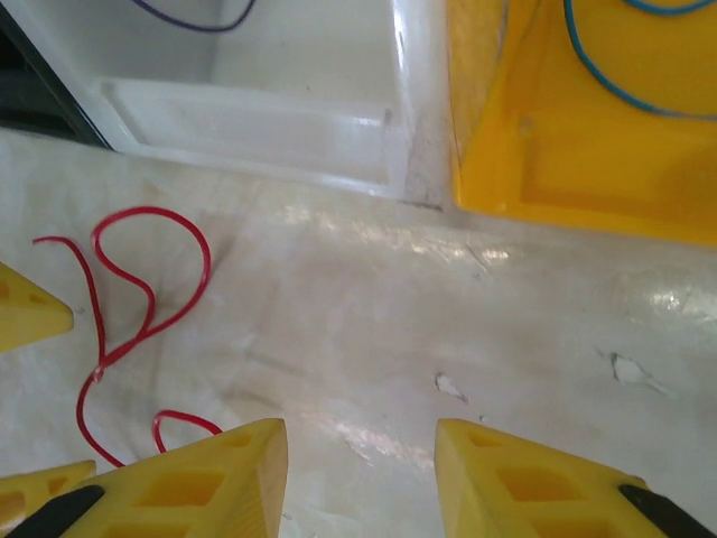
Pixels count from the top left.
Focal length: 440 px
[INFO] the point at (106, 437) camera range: 209 millimeters
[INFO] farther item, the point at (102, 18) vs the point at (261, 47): the point at (261, 47)
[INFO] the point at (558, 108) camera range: 121 millimeters
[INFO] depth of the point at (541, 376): 131 millimeters
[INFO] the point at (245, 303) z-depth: 173 millimeters
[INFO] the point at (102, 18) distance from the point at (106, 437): 179 millimeters
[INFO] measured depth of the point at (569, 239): 127 millimeters
